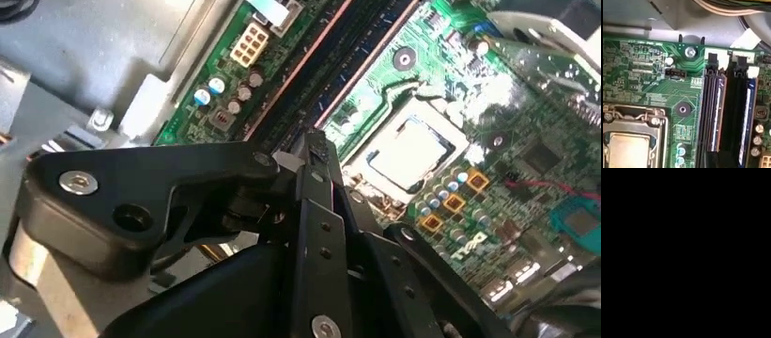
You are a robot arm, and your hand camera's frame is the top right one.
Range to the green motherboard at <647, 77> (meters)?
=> It's roughly 0.208 meters from the lens.
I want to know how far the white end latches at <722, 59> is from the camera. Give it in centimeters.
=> It's 19.1 centimeters away.
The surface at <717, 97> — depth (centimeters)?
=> 19.6 centimeters or so.
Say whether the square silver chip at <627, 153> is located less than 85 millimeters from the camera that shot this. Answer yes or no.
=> No
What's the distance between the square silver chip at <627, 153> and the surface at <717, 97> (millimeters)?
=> 81 millimeters
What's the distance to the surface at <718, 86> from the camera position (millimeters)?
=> About 194 millimeters.
